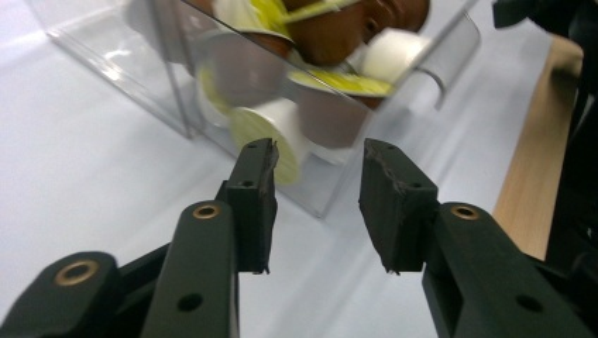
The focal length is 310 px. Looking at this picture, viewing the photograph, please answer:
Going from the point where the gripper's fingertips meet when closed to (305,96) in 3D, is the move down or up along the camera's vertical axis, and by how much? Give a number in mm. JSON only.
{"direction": "up", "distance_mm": 40}

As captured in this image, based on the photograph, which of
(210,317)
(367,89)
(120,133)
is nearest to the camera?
(210,317)

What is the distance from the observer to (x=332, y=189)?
16.6 cm

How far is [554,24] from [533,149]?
11.5 cm

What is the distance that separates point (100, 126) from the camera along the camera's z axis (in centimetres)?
22.1

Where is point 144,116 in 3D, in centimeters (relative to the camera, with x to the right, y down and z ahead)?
(-11.7, -4.0, 23.0)

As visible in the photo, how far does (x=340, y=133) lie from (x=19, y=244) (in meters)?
0.185

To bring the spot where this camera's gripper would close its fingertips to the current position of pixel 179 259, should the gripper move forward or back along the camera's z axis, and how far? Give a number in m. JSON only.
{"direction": "back", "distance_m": 0.060}

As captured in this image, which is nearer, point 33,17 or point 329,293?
point 329,293

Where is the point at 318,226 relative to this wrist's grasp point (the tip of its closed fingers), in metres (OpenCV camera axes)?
(0.002, 0.028, 0.077)

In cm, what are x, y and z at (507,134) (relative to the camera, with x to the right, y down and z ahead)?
(17.4, -2.9, 25.5)

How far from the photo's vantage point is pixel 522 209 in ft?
0.719

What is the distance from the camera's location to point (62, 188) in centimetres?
19.0

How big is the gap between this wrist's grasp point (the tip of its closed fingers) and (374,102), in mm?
50

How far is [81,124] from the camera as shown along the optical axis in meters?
0.221

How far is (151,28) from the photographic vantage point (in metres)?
0.155

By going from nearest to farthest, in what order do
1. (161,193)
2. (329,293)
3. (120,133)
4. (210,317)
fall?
1. (210,317)
2. (329,293)
3. (161,193)
4. (120,133)

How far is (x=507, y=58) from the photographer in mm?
325

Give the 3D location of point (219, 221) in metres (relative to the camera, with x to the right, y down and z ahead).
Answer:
(-0.017, 0.011, 0.064)

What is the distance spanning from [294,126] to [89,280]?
11.7cm

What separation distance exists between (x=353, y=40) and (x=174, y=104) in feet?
0.416

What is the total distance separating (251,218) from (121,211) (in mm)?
147

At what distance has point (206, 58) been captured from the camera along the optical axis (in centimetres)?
15.5

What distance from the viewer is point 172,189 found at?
0.196 m

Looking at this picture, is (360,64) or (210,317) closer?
(210,317)

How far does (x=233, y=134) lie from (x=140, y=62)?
0.268 feet

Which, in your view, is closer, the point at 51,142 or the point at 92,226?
the point at 92,226
